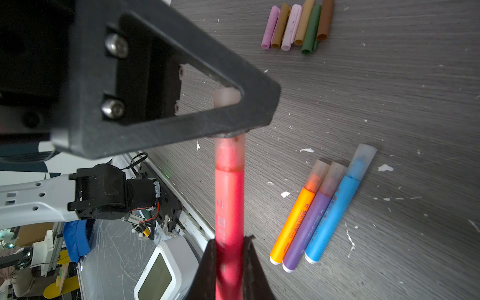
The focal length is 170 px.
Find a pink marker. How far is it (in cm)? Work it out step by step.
Location: (230, 197)
Edges: (215, 216), (244, 216)
Apparent size = 244 - 215 = 29 px
Physical size ≈ 1.4 cm
Depth = focal length * physical size / apparent size = 170 * 1.4 / 29 = 8.2 cm
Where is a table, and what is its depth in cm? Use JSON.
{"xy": [389, 104], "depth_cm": 17.2}
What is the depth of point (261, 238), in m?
0.24
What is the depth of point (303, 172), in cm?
21.5
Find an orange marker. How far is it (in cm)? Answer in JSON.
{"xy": [293, 220], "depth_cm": 20.3}
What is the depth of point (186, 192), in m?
0.34
